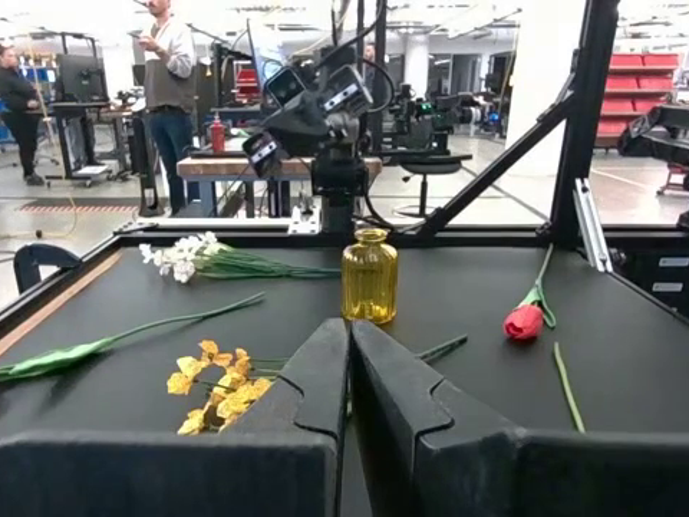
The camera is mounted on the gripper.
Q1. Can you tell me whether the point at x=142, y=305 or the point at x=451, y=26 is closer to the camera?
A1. That's the point at x=142, y=305.

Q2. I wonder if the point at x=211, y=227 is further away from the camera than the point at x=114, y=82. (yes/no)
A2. no

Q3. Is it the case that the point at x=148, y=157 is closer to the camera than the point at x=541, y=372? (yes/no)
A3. no

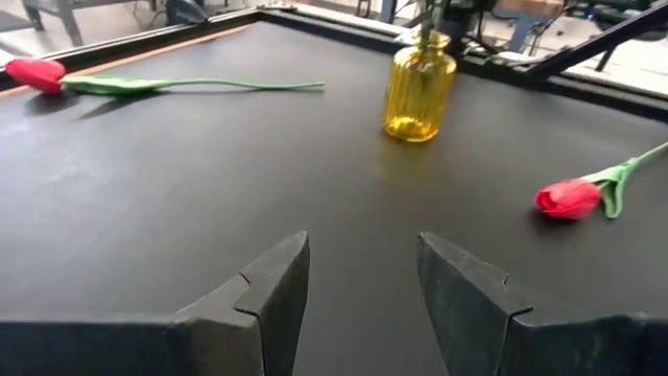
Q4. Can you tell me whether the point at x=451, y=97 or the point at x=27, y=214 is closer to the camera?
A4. That's the point at x=27, y=214.

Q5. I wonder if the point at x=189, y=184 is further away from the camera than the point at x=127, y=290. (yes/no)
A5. yes

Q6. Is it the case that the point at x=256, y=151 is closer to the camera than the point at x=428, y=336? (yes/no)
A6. no

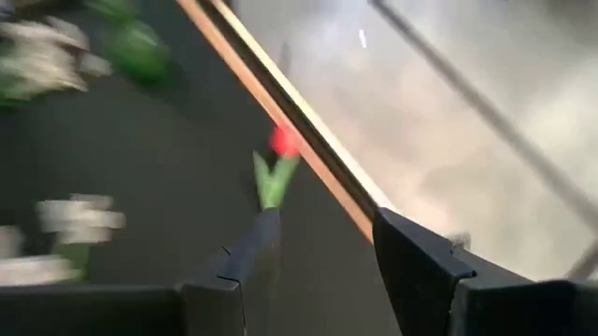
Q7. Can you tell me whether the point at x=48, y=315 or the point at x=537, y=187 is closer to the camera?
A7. That's the point at x=48, y=315.

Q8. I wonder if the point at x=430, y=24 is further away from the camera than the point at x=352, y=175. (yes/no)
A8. yes

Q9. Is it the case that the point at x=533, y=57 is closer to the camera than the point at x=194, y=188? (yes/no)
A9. no

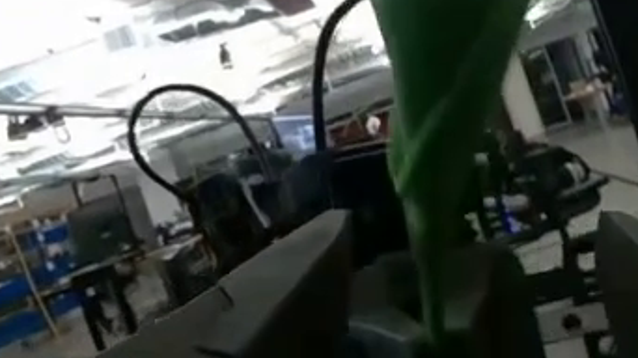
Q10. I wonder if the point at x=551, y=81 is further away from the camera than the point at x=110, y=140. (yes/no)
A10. no

